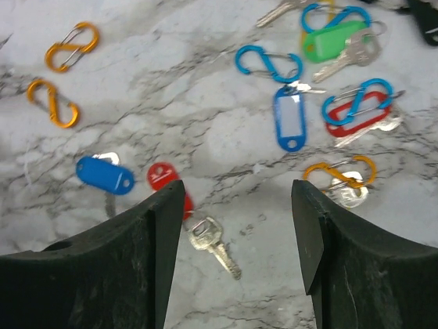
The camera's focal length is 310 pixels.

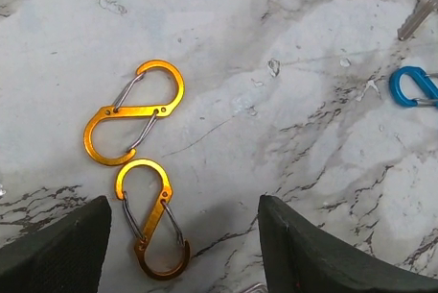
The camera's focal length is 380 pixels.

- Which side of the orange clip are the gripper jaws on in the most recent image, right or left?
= right
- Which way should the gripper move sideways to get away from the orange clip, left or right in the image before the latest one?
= right
